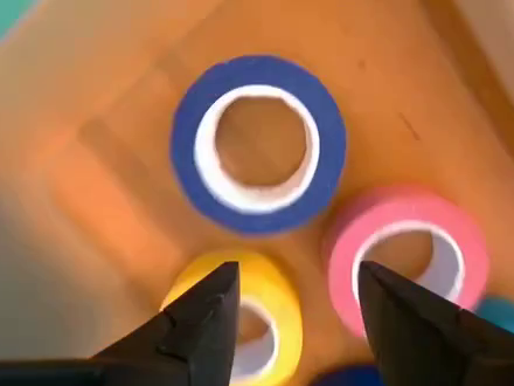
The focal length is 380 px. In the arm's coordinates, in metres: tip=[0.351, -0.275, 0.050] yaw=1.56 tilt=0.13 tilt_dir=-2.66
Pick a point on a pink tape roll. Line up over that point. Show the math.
Pink tape roll: at (400, 209)
Where the gripper would land: (301, 223)
Gap right in the image ≈ 0.035 m
Gap up in the image ≈ 0.012 m
Image right, in the arm's axes = (cos(yaw), sin(yaw)) = (cos(1.56), sin(1.56)) = (0.011, 1.000)
Image up, in the arm's axes = (-sin(yaw), cos(yaw)) = (-1.000, 0.011)
Move = gap right * image right + gap up * image up = 0.035 * (0.011, 1.000) + 0.012 * (-1.000, 0.011) = (-0.012, 0.035) m
Goal = tip + move = (0.351, -0.275) + (-0.012, 0.035) = (0.339, -0.240) m
Distance to move = sqrt((-0.012)^2 + 0.035^2) = 0.037 m
Lined up already (within 0.02 m)? 0.037 >= 0.02, so no
